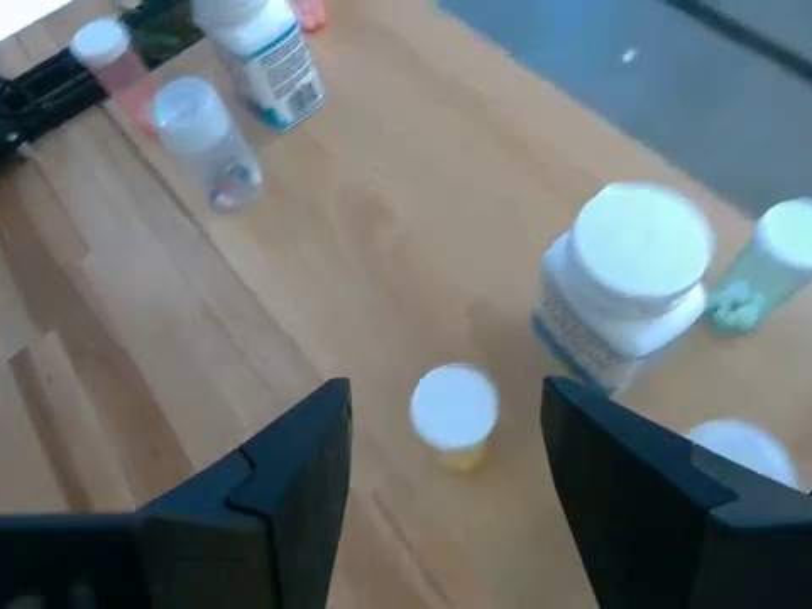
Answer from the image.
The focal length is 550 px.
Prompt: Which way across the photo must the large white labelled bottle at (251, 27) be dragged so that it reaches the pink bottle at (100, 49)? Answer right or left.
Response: left

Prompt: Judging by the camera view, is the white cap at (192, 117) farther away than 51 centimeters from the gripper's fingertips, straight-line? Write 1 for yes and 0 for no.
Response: 0

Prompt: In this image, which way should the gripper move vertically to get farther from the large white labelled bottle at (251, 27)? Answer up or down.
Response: down

